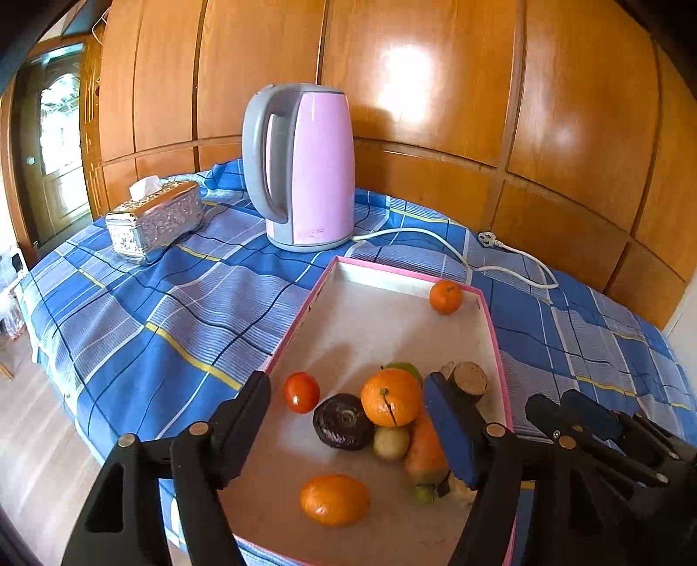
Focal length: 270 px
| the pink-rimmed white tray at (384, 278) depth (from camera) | 315 millimetres. |
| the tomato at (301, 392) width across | 26 millimetres. |
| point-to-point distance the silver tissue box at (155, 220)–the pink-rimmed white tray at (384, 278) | 363 millimetres. |
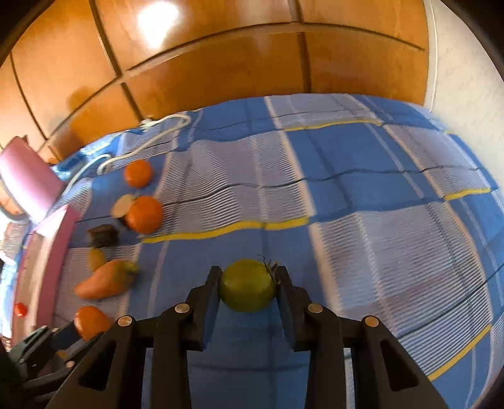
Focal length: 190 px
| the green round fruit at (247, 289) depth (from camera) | 96 millimetres. |
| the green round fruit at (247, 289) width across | 31 millimetres. |
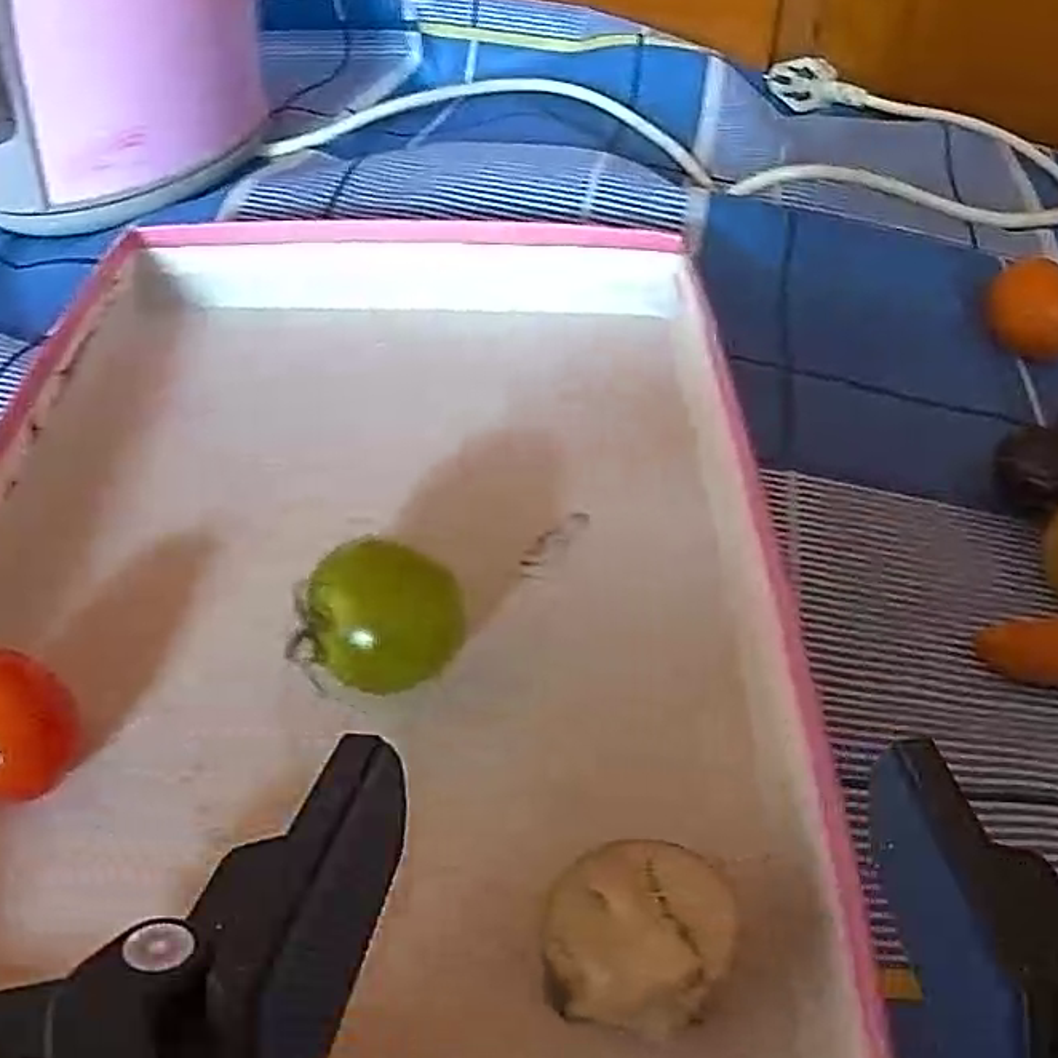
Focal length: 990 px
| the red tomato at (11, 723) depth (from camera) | 158 millimetres. |
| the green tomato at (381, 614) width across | 34 millimetres. |
